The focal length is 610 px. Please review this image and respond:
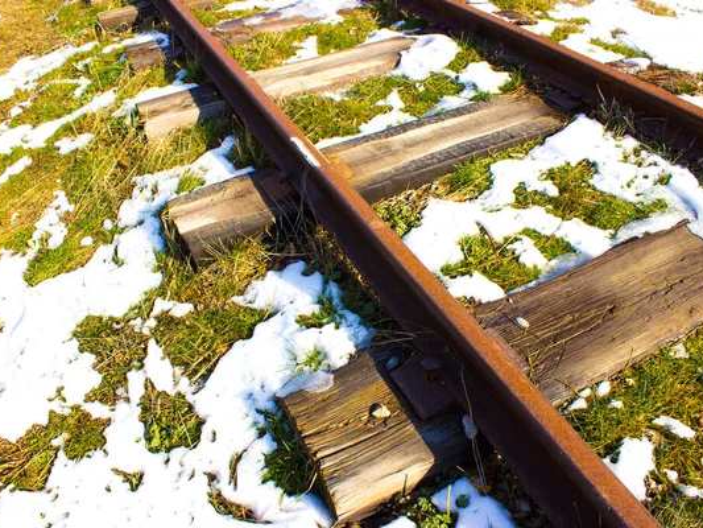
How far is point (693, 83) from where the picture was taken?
410 cm

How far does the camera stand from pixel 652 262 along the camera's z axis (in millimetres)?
2739

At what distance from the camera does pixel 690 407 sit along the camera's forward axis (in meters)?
2.24

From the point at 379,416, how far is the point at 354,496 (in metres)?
0.31

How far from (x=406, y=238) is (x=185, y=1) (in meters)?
4.80

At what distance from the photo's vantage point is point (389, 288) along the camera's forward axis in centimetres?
267

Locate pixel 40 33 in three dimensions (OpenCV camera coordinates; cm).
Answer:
(-362, -267, 706)

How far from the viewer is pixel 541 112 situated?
3.97 m

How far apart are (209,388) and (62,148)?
289cm

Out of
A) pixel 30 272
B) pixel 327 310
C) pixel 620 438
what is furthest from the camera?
pixel 30 272

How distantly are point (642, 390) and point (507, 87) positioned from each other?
104 inches

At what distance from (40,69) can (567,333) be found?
5.79 m

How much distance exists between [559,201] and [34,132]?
13.6ft

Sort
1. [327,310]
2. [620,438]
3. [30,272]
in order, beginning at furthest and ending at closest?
[30,272], [327,310], [620,438]

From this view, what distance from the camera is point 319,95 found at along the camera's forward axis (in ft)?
14.9

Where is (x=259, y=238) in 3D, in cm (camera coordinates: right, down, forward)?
(-50, -14, 331)

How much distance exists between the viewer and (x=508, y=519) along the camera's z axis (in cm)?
201

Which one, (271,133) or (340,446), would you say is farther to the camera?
(271,133)

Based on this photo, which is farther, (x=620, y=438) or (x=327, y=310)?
(x=327, y=310)

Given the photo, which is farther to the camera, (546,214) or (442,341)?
(546,214)

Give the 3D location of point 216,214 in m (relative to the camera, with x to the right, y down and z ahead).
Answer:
(-0.75, -0.28, 3.39)

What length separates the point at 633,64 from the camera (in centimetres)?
442

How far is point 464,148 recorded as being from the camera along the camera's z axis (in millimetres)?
3678
